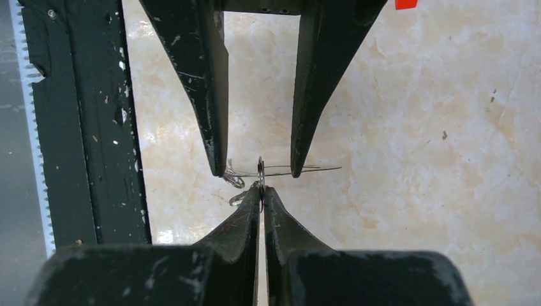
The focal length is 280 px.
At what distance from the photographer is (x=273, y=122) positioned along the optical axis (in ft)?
1.126

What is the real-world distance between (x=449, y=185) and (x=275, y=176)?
22.0cm

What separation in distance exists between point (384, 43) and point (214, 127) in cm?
30.7

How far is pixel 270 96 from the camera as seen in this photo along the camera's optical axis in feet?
1.122

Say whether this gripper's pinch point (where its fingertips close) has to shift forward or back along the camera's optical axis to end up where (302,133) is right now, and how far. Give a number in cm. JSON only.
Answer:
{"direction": "back", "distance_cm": 3.4}

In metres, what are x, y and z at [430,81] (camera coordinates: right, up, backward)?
(0.198, 0.091, -0.340)

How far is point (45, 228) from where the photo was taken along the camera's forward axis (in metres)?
0.344

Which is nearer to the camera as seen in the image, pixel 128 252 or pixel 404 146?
pixel 128 252

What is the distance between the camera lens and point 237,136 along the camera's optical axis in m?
0.344

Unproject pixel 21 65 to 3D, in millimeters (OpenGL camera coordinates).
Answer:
(-305, 109, -333)

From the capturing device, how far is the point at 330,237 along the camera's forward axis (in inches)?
13.74

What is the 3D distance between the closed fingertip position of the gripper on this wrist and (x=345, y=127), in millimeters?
223

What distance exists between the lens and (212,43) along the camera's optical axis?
9.1 centimetres

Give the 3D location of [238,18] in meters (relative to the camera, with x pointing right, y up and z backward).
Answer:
(-0.039, 0.169, -0.338)

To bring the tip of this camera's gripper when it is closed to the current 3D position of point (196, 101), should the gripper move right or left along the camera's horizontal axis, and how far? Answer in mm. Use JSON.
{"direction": "left", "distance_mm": 23}

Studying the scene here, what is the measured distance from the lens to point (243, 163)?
34.5 centimetres

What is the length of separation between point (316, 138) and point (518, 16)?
0.289 m

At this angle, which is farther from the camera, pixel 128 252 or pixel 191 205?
pixel 191 205

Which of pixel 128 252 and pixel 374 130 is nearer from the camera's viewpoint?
pixel 128 252

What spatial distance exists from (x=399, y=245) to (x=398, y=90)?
19.5cm

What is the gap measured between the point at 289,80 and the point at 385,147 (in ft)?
0.477

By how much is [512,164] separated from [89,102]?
536 millimetres

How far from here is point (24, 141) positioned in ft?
1.110

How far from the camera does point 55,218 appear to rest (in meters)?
0.342

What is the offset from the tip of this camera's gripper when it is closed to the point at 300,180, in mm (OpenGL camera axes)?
(42, -12, -197)
